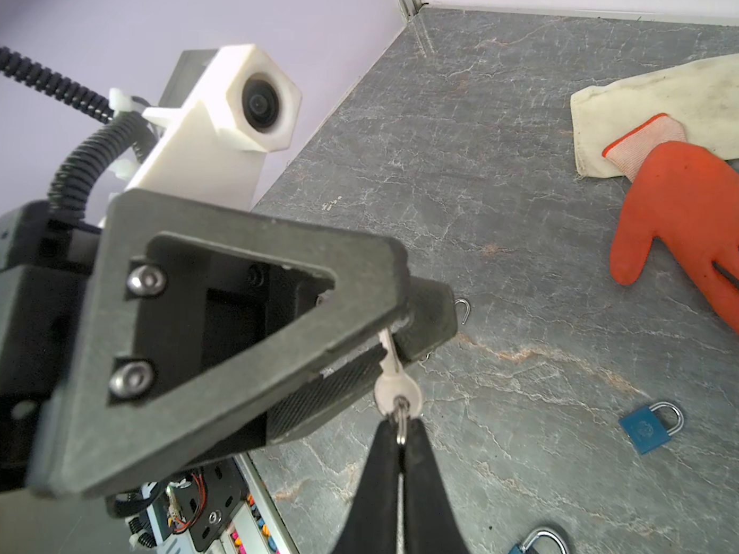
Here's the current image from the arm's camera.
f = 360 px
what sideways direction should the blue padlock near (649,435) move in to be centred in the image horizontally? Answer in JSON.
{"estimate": "left"}
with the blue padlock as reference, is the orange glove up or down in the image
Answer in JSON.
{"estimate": "up"}
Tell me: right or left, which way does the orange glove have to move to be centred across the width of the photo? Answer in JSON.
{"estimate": "left"}
